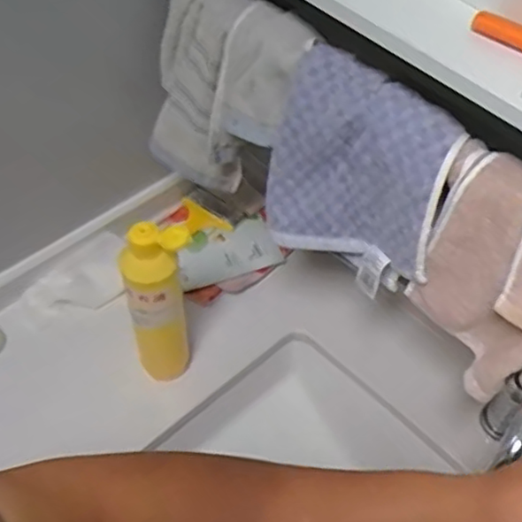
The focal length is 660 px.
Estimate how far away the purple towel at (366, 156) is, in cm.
58.9
